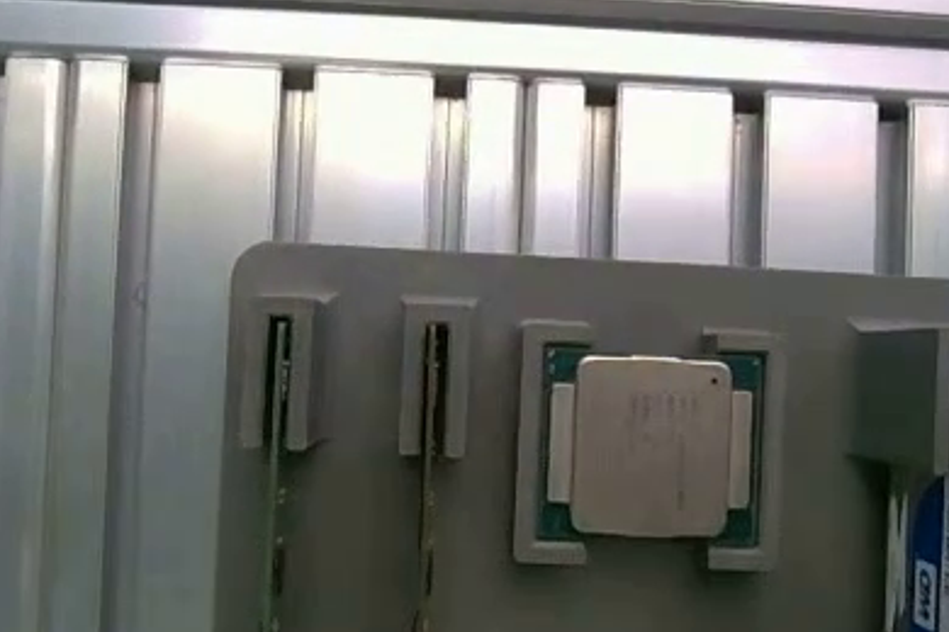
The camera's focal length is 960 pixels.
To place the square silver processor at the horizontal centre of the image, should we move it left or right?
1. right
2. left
2.
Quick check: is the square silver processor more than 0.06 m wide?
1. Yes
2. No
2.
